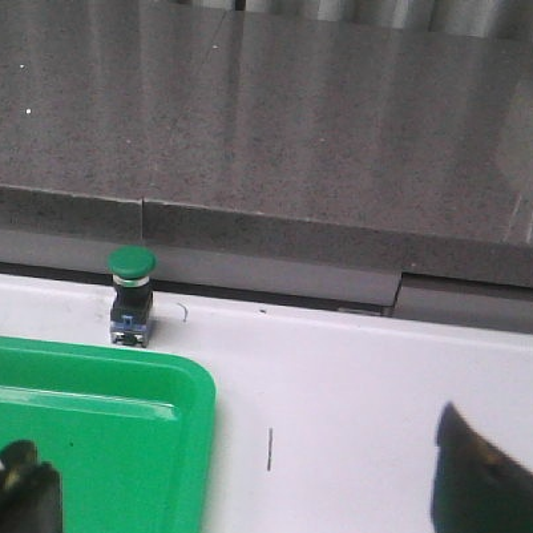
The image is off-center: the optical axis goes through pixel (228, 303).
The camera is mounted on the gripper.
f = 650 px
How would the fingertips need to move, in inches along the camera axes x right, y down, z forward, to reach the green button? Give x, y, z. -3.1, -2.5, 15.2
